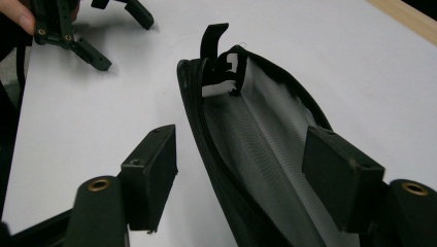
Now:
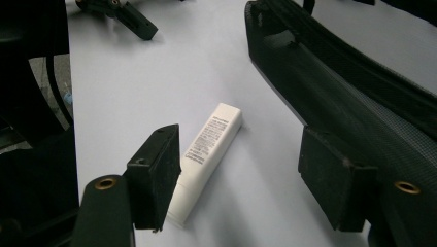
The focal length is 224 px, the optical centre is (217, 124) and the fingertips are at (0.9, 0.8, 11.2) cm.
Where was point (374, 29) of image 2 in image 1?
[287, 103]
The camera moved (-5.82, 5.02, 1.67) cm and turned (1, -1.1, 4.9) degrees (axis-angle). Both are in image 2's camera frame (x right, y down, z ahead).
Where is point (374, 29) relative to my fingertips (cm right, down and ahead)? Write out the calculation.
In image 1: (287, 103)
Lens distortion: small
Without the rotation = (287, 103) rotated by (-1, 1.1, -4.9) degrees = (290, 101)
Disparity in x = 290 - 374 = -84 px
Pixels from centre = 290 - 217 = 73 px
Depth = (focal length * move right - pixels from centre * move ahead) / disparity = (224 * (-5.82) - 73 * 1.67) / (-84) = (-1303.68 - 121.91) / (-84) = -1425.59 / (-84) = 17.0 cm
Right of the camera ~ 12.1 cm
Down from the camera ~ -7.2 cm
From the fingertips = (right, down, depth) - fingertips = (12.1, -7.2, 17.0) - (0.9, 0.8, 11.2) = (11.2, -8.0, 5.8) cm
Between the fingers? no
